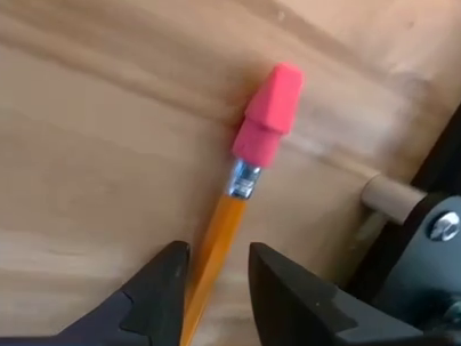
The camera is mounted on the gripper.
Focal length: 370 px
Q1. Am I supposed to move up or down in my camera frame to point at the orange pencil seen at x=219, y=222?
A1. up

